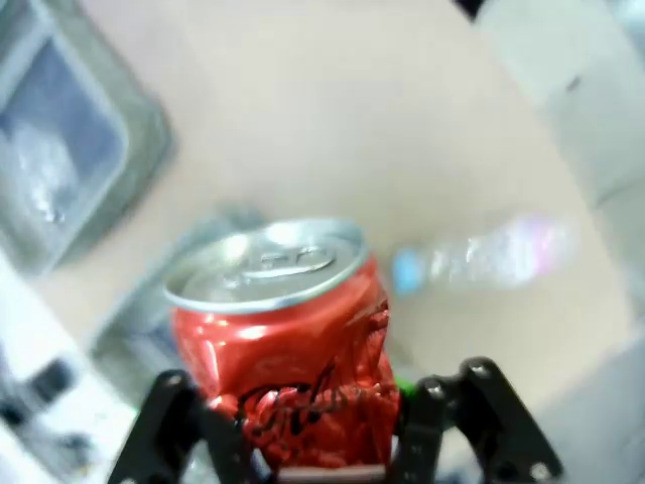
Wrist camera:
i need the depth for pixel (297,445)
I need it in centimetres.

Around 9.9 centimetres.

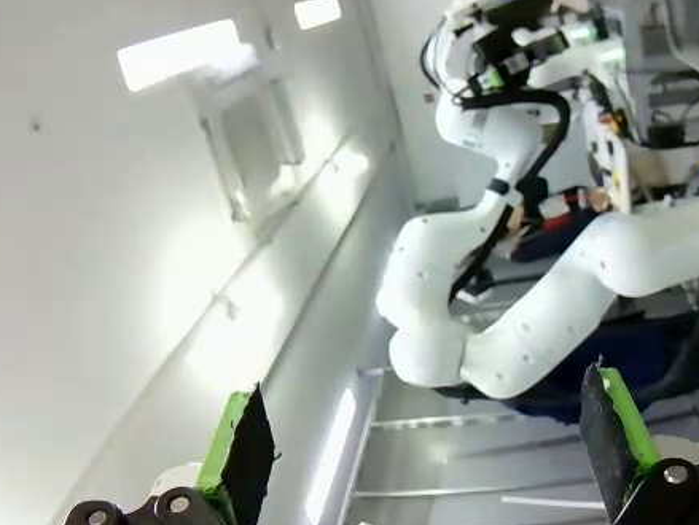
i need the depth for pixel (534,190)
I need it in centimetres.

Around 95.3 centimetres.

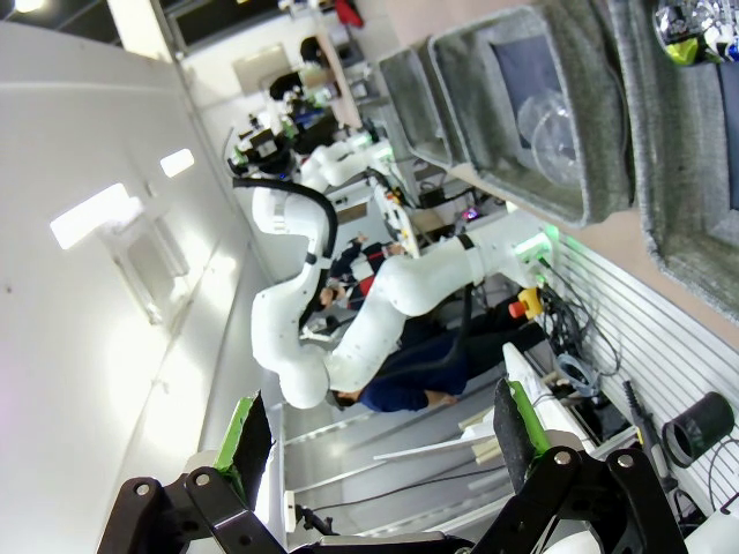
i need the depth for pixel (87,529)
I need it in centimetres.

Around 134.9 centimetres.

